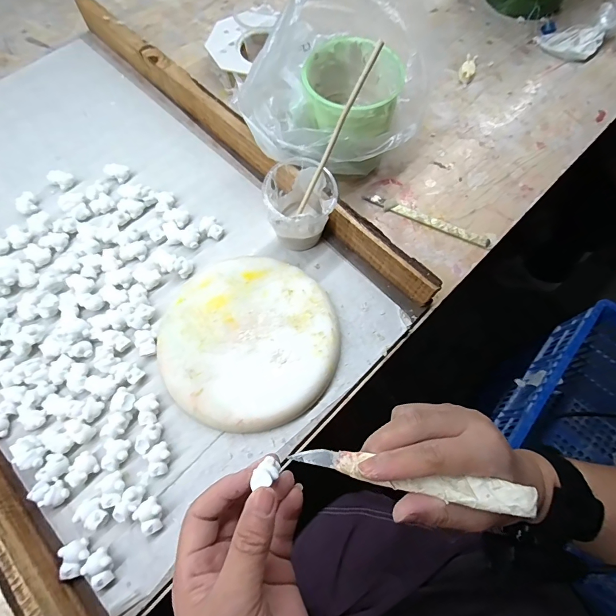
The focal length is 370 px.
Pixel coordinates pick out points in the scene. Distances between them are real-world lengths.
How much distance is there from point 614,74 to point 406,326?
48.1 centimetres

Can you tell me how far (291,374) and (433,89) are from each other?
0.427m

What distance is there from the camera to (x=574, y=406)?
1.143 metres

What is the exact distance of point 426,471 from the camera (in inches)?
8.70

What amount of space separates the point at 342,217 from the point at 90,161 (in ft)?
1.015

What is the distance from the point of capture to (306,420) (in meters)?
0.324

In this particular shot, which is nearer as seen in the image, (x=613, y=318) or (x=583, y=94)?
(x=583, y=94)

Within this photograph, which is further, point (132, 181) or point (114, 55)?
point (114, 55)

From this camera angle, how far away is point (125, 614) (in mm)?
276

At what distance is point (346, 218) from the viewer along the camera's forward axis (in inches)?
14.11

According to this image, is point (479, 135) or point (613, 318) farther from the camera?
point (613, 318)

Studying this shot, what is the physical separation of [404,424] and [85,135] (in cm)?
48.9

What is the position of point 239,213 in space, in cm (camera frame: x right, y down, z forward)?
(-7.6, -10.5, 40.7)

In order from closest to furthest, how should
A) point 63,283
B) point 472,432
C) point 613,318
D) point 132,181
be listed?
point 472,432 < point 63,283 < point 132,181 < point 613,318

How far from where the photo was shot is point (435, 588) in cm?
34.7

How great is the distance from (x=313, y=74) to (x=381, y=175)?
130mm

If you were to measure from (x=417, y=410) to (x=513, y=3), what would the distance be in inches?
24.13

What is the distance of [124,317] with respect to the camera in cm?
34.6

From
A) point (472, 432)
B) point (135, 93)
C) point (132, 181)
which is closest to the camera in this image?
point (472, 432)

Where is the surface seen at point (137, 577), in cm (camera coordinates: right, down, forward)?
(-13.1, 20.7, 28.1)

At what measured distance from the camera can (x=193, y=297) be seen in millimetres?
348

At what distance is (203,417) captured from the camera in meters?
0.313

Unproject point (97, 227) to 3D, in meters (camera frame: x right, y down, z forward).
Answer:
(-0.222, -0.085, 0.387)
